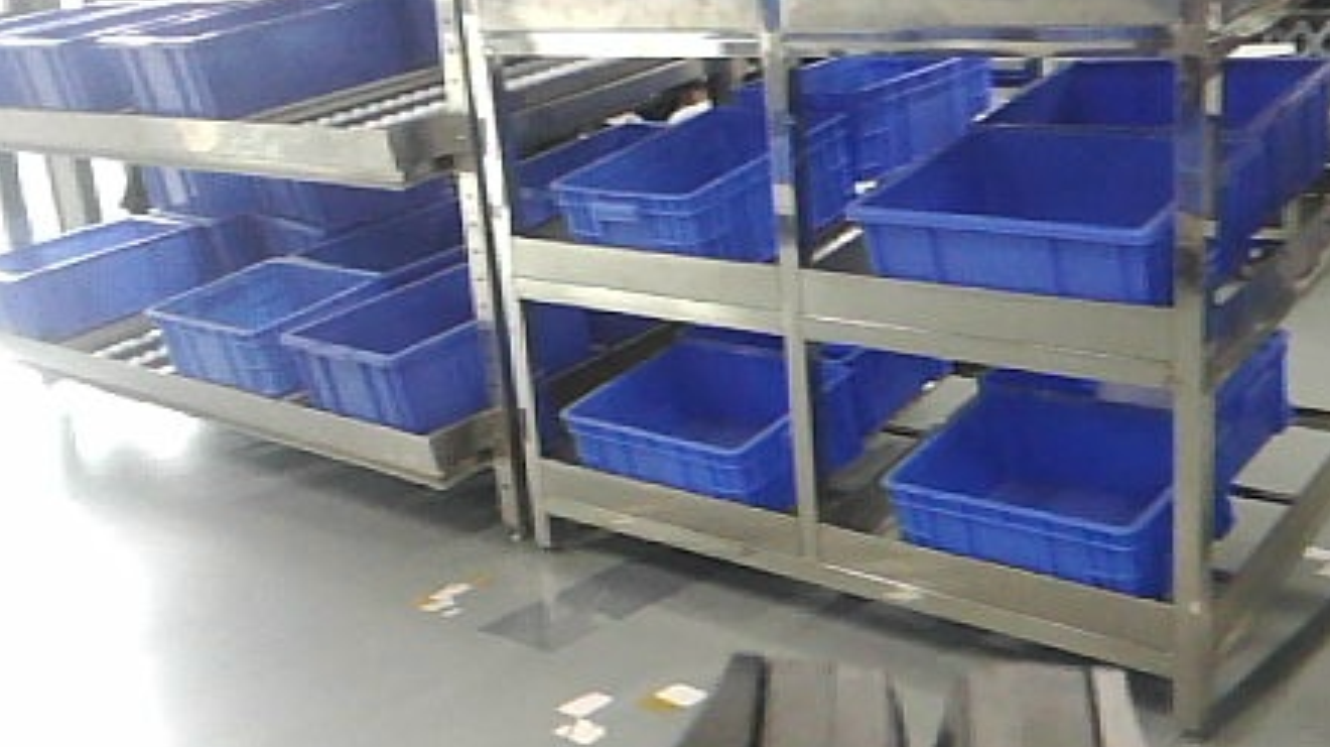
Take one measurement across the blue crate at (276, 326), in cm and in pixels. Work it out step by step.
Actual size ≈ 43.5 cm
Edges: (176, 367), (378, 286)
Apparent size = √((378 - 176)² + (367 - 286)²) = 218 px
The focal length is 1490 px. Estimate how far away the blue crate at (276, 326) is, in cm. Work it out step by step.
Depth = focal length × actual size / apparent size = 1490 × 43.5 / 218 = 297.3 cm
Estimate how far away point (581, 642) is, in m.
2.29
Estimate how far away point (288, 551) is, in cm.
268.9
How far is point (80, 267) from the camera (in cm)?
342.6
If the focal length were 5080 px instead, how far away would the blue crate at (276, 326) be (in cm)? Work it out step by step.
Depth = focal length × actual size / apparent size = 5080 × 43.5 / 218 = 1013.7 cm
